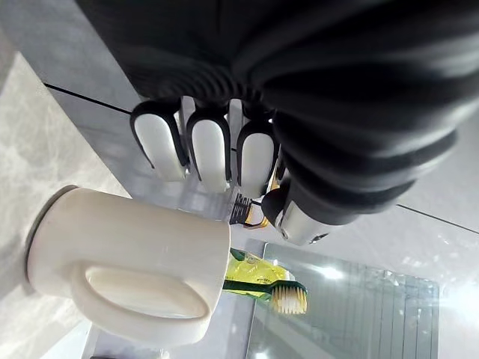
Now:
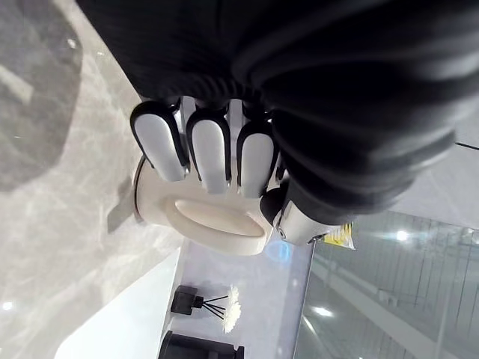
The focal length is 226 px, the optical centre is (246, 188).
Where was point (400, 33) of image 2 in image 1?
on the gripper
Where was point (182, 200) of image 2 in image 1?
[97, 267]
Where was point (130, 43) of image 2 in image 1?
on the gripper
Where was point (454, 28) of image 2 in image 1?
on the gripper
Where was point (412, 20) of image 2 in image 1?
on the gripper
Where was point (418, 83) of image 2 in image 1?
on the gripper
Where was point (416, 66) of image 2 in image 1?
on the gripper
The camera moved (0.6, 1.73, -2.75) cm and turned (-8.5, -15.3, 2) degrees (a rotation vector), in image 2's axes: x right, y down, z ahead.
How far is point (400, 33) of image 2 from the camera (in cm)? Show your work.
In image 1: it moves with the camera, so can't triangulate
Estimated depth: about 4.2 cm
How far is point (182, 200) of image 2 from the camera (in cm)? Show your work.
In image 1: (97, 267)
Lens distortion: small
Corrected for the turn = (97, 267) rotated by (8.5, 15.3, -2) degrees = (178, 227)
Parallax in y = 227 - 200 = 27 px
Pixels from centre = 227 - 188 = 39 px
Depth = (focal length * move down - pixels from centre * move ahead) / parallax = (226 * 1.73 - 39 * (-2.75)) / 27 = (390.98 - (-107.25)) / 27 = 498.23 / 27 = 18.5 cm
